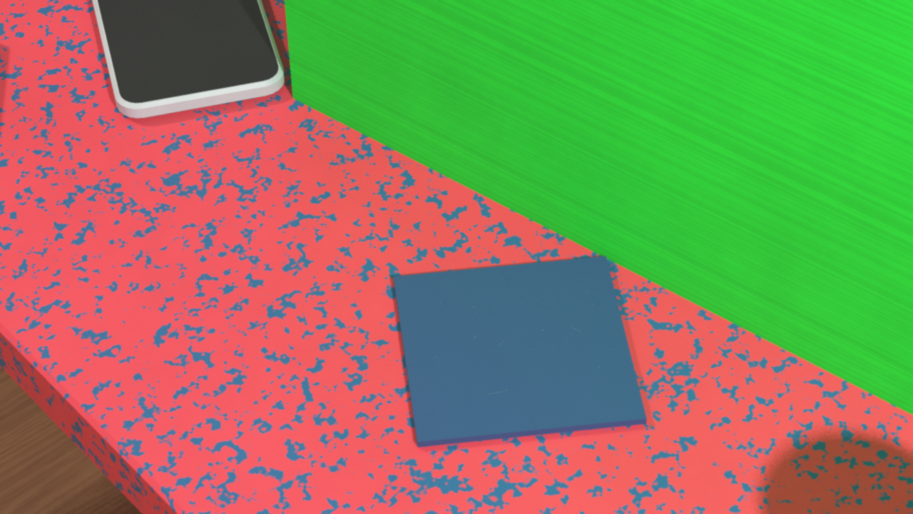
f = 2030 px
the surface at (x=895, y=285) range from camera (cm) = 70
measured depth of the tile at pixel (x=516, y=352) (cm) = 75
the surface at (x=368, y=462) vs the surface at (x=3, y=512) closest = surface at (x=368, y=462)
the surface at (x=780, y=215) depth value (cm) = 72
the surface at (x=826, y=353) depth from viewpoint (cm) = 74
camera depth of the surface at (x=640, y=481) (cm) = 71
the surface at (x=118, y=311) z distance from camera (cm) = 77
